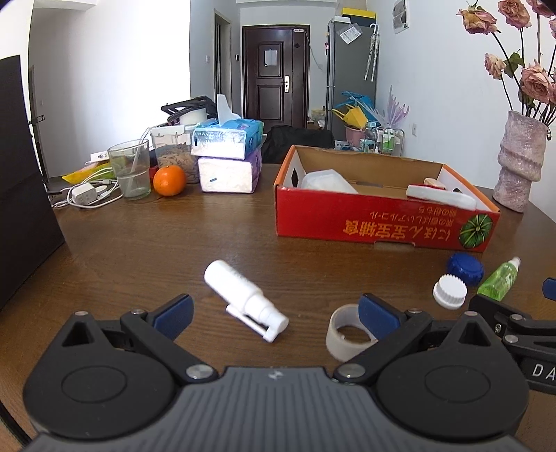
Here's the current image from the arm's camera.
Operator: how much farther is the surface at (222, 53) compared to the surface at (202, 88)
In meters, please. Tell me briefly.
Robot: Estimated 0.60 m.
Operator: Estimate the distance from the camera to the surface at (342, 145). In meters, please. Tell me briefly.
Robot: Around 2.67 m.
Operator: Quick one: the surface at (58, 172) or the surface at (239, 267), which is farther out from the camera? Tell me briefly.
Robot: The surface at (58, 172), it's more distant.
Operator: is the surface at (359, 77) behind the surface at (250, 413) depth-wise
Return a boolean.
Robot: true
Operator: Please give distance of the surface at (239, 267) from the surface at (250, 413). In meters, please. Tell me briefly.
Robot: Roughly 0.24 m in a straight line.
